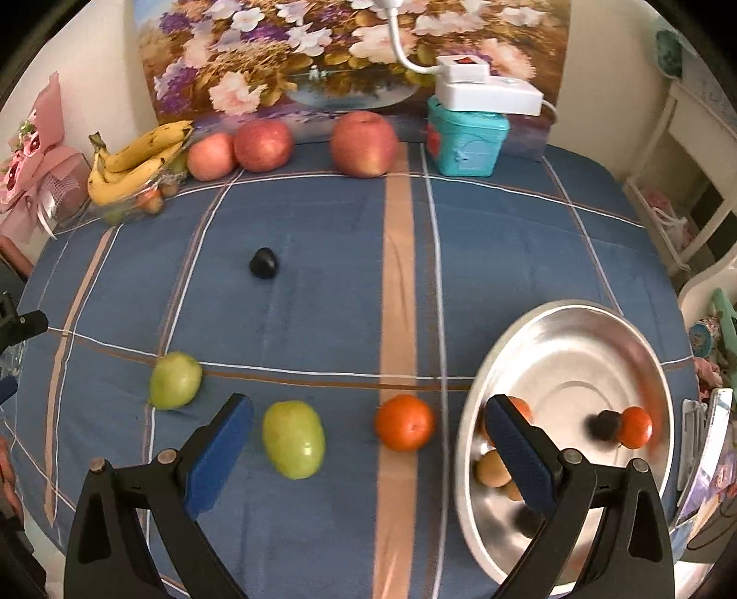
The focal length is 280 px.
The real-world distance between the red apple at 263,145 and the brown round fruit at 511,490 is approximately 40.3 centimetres.
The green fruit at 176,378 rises 3.1 centimetres from the table.
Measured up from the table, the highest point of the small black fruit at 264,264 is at 1.8 centimetres.
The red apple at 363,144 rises 6.0 centimetres from the table.
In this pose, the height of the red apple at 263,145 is 5.3 centimetres.
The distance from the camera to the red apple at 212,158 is 28.0 centimetres.
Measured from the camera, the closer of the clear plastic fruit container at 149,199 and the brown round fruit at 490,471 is the brown round fruit.
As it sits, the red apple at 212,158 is 5.1 centimetres tall.
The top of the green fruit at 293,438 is 3.2 centimetres above the table.
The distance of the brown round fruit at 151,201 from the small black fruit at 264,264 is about 23.7 centimetres.
